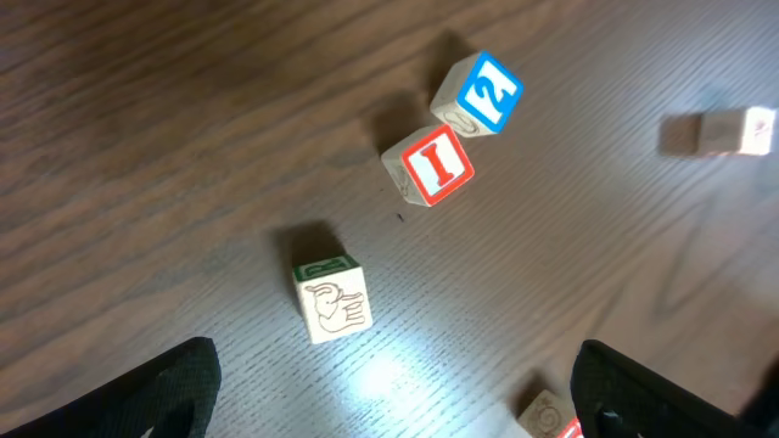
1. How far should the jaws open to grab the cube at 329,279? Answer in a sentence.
I'd say 3.0 centimetres.
